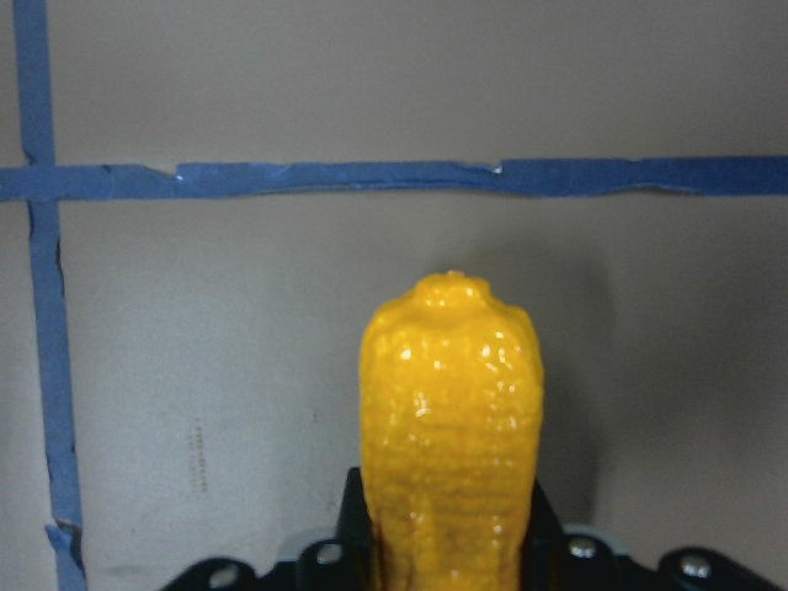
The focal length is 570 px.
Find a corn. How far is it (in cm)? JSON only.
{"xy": [450, 368], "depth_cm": 11.9}
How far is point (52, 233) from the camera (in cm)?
16.6
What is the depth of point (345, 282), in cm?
15.9
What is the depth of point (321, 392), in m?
0.164
